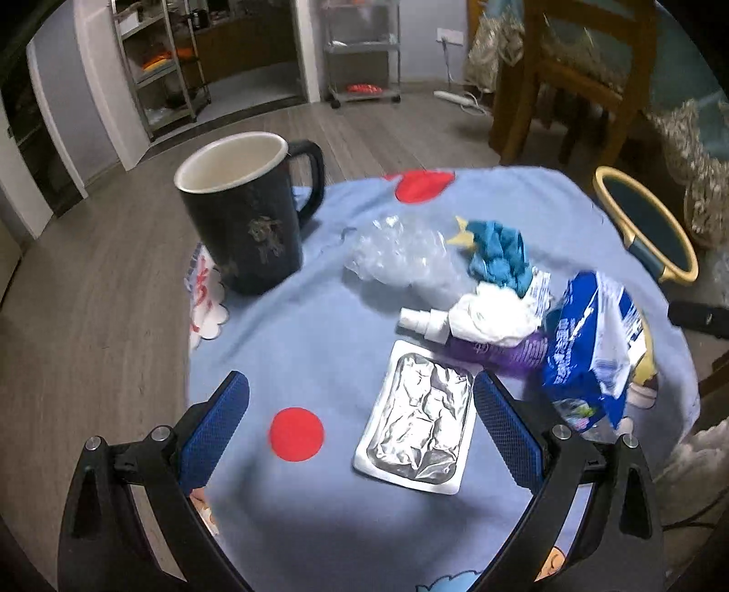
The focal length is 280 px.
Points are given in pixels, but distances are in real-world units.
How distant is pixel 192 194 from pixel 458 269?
0.714 feet

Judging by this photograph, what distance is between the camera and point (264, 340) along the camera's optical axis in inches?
7.92

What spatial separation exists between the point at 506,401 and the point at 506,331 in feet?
0.264

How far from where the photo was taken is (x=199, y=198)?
0.459 feet

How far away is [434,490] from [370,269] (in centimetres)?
15.8

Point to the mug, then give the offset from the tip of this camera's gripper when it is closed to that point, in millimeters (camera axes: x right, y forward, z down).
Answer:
(248, 214), offset (-70, 30, -87)

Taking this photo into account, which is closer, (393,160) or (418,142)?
(393,160)

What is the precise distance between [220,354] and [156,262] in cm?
62.0

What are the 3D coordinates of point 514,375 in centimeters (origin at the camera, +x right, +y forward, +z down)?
(11.5, 18.3, 5.8)

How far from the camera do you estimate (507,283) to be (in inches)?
8.45

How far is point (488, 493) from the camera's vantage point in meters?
0.134

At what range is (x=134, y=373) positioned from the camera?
16.99 inches

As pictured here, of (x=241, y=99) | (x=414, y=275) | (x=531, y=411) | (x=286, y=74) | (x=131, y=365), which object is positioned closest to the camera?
(x=531, y=411)

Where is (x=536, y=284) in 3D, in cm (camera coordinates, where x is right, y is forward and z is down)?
(15.8, 21.8, -1.3)

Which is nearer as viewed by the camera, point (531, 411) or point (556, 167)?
point (531, 411)

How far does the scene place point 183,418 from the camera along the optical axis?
0.072 meters

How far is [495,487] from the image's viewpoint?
0.446ft

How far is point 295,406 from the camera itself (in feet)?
0.569
